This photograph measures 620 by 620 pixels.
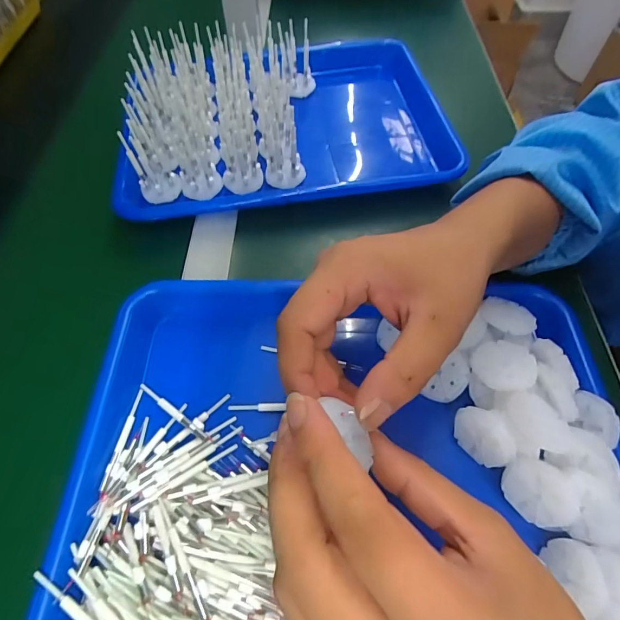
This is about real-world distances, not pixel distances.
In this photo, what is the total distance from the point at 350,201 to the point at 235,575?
30.7 cm

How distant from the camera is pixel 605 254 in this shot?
12.27 inches

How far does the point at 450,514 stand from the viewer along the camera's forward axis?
0.568 ft

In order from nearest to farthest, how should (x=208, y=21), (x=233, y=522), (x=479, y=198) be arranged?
(x=233, y=522) < (x=479, y=198) < (x=208, y=21)

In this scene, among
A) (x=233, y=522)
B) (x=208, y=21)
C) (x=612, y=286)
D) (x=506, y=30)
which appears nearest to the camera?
(x=233, y=522)

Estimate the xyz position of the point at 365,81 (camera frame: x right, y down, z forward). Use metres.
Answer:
(0.069, -0.287, 0.492)

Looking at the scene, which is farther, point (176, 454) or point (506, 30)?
point (506, 30)

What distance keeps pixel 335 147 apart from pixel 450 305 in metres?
0.285

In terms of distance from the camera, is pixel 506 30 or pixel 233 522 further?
pixel 506 30

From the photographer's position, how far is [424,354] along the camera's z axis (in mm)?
190

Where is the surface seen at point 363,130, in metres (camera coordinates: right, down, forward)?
(0.059, -0.200, 0.441)

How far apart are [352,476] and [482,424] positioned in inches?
5.62

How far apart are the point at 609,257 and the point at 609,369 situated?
8.3 centimetres

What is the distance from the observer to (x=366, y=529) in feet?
0.432

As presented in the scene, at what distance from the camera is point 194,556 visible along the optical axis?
0.233m

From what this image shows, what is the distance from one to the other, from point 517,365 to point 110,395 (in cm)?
27.1

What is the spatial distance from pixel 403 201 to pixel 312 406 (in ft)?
0.928

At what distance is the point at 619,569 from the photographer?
21.6 cm

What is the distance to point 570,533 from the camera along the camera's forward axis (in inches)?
9.27

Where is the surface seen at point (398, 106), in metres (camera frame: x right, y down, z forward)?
(0.102, -0.236, 0.459)

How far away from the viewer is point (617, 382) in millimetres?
300

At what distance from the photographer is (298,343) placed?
0.193 meters

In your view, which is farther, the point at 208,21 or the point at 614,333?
the point at 208,21
